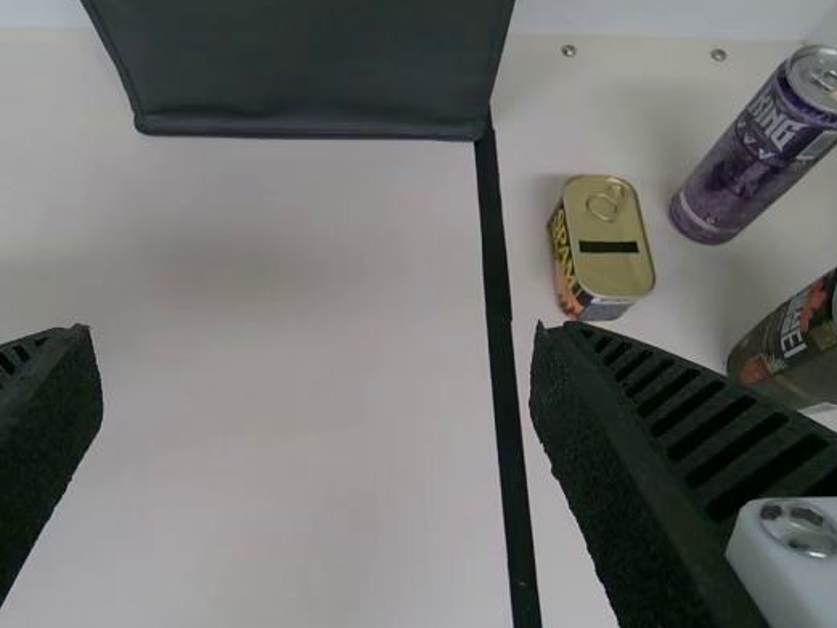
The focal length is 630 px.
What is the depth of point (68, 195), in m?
0.51
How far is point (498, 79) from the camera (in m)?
0.57
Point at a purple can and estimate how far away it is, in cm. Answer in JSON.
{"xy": [815, 100], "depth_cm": 37.1}
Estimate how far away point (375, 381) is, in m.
0.45
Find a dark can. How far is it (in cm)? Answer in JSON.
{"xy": [807, 357], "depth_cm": 37.1}
